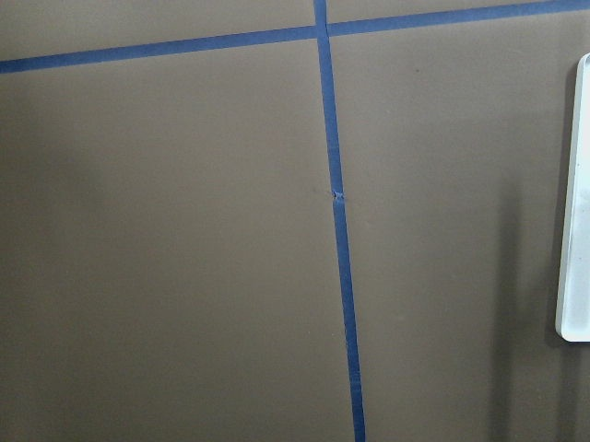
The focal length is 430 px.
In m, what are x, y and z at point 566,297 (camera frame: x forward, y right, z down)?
(0.365, 0.231, 0.064)

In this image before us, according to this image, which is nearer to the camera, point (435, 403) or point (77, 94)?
point (77, 94)

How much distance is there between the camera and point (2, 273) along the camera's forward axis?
1.207 feet

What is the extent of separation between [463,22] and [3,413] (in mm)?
520

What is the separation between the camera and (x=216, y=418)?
38.3 centimetres

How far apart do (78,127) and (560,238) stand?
0.41 meters

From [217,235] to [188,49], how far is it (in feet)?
0.50

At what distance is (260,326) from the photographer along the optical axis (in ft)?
1.22

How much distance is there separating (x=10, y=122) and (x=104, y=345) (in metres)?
0.20

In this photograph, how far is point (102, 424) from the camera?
38.4 cm

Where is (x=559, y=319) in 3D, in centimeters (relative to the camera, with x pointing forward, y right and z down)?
(36.5, 22.5, 8.3)

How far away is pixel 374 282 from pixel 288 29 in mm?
221

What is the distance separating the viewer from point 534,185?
0.36m

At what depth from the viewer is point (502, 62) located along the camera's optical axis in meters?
0.35

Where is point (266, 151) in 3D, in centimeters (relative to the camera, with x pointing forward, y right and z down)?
(35.5, -2.4, -6.0)

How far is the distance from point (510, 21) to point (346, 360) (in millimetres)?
312

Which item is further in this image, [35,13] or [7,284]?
[7,284]

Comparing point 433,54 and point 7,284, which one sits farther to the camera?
point 7,284

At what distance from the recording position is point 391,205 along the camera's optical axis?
0.36 metres

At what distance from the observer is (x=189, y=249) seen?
0.36 m

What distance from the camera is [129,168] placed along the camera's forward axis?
14.07 inches
